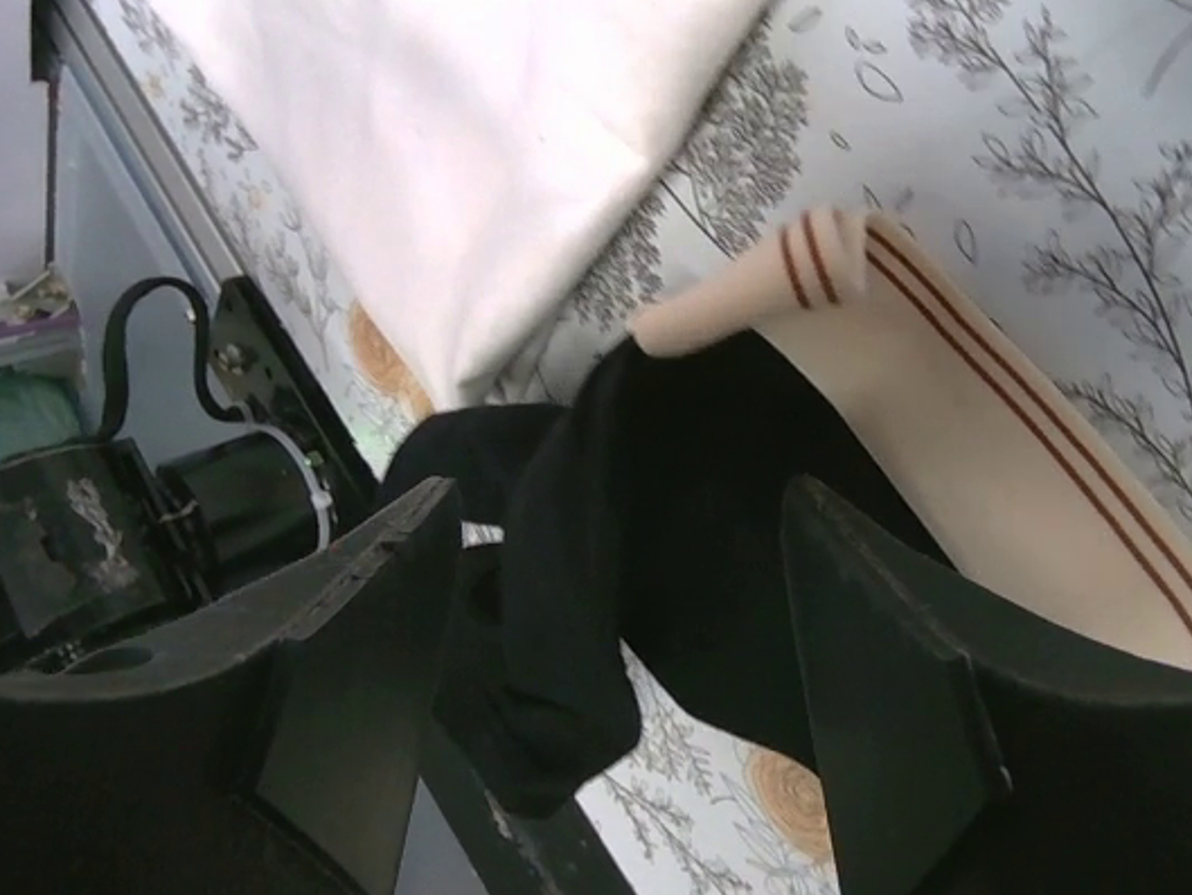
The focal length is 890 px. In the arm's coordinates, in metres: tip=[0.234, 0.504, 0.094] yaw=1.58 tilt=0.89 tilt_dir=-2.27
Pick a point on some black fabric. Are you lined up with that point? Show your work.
Black fabric: at (636, 494)
Where the gripper would land if it went straight down: (730, 443)
Gap right in the picture ≈ -0.012 m
Gap up in the picture ≈ -0.010 m
Picture right, in the arm's axes = (cos(yaw), sin(yaw)) = (cos(1.58), sin(1.58)) = (-0.009, 1.000)
Picture up, in the arm's axes = (-sin(yaw), cos(yaw)) = (-1.000, -0.009)
Move = gap right × picture right + gap up × picture up = -0.012 × (-0.009, 1.000) + (-0.010) × (-1.000, -0.009) = (0.010, -0.012) m
Target = tip + move = (0.234, 0.504) + (0.010, -0.012) = (0.244, 0.492) m
Distance to move = √(0.010² + (-0.012)²) = 0.016 m
Lined up (within 0.02 m)? 0.016 < 0.02, so yes
